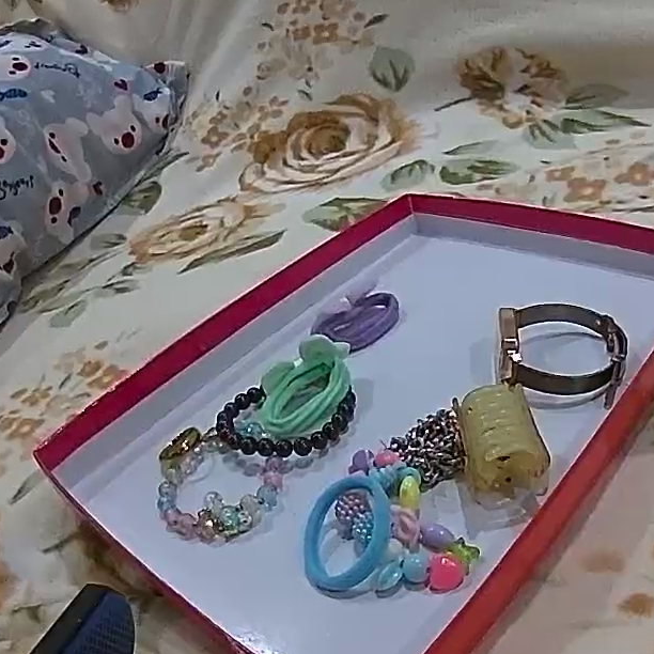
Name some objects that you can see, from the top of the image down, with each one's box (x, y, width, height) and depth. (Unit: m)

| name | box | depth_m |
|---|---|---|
| purple hair tie | [312, 292, 88, 60] | 0.348 |
| wristwatch | [498, 303, 130, 104] | 0.280 |
| green hair tie | [255, 336, 97, 103] | 0.307 |
| black beaded bracelet | [214, 386, 143, 72] | 0.284 |
| colorful beaded bracelet | [157, 427, 128, 116] | 0.251 |

